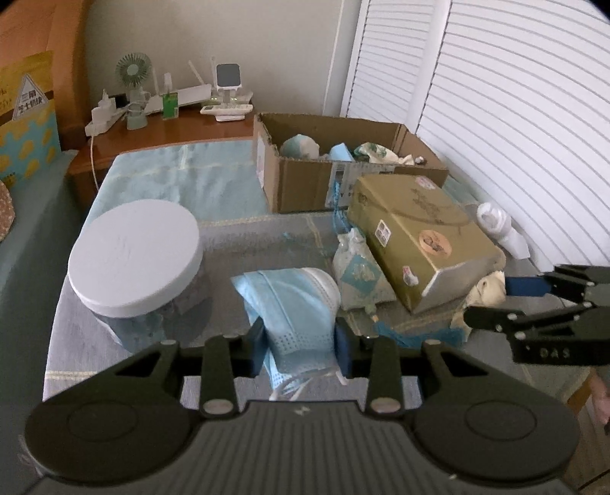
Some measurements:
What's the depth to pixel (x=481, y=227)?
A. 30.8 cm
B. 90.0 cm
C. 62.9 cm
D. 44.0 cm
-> A
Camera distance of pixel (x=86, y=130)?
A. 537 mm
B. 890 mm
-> A
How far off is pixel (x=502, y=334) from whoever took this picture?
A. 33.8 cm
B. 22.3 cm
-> B
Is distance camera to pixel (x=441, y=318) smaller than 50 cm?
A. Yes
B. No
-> A
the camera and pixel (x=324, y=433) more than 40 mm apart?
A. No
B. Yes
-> B
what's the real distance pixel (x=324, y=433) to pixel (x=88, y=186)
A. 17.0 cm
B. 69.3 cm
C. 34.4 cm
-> B
